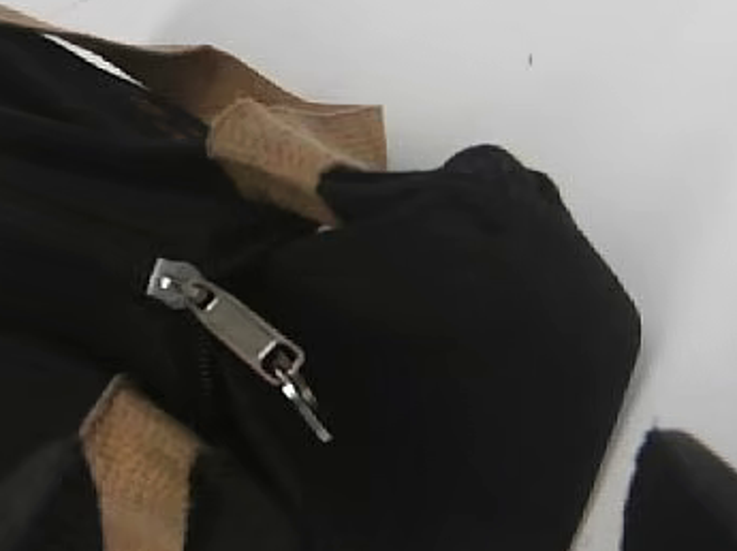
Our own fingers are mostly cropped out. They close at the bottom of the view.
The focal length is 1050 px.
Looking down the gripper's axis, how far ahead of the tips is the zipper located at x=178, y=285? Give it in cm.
The zipper located at x=178, y=285 is 8 centimetres ahead.
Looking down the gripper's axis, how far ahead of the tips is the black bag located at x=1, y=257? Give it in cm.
The black bag located at x=1, y=257 is 10 centimetres ahead.
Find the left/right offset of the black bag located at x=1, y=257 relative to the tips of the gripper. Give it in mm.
70 millimetres left to line up with the black bag located at x=1, y=257.
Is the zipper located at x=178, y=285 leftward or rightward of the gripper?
Left.
